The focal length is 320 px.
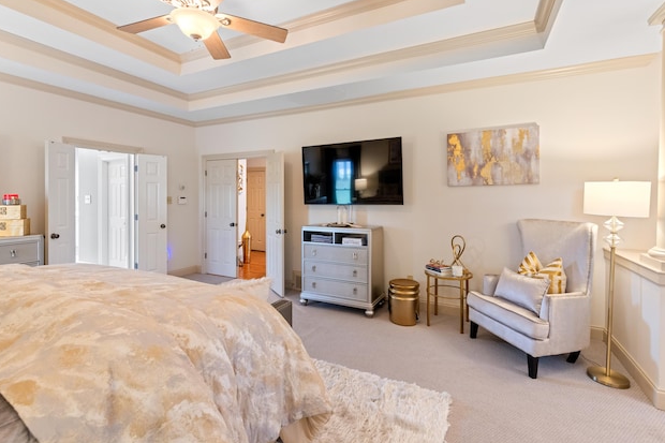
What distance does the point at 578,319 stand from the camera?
2483 millimetres

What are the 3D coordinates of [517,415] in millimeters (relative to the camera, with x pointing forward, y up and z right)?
(2010, -1233, 1177)

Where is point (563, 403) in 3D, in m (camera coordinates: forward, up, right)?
(2.12, -1.22, 1.55)

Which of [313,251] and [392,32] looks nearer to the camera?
[392,32]

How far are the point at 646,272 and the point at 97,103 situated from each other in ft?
20.1

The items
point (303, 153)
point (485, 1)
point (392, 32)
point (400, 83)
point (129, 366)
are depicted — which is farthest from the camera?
point (303, 153)

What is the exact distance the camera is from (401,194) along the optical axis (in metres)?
3.81

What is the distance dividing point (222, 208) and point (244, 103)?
6.44 feet

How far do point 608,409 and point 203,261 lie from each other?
5.54 meters

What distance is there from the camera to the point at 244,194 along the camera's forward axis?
7671mm

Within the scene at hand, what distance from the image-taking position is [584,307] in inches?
98.5

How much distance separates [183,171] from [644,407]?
6128mm

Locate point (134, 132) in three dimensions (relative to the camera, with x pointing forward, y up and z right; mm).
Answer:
(4764, 1336, -2962)

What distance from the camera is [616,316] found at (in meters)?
2.80

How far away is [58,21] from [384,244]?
12.8ft

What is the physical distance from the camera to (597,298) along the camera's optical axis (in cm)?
311

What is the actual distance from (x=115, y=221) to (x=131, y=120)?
6.08 ft

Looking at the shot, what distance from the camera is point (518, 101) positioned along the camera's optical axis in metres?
3.36

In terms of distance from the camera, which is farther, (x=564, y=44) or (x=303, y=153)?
(x=303, y=153)

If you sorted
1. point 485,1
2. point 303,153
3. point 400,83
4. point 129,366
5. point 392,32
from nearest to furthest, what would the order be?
point 129,366 < point 485,1 < point 392,32 < point 400,83 < point 303,153

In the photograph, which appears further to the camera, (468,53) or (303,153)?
(303,153)

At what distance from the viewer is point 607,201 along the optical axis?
2.35m

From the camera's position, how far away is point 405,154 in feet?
12.9
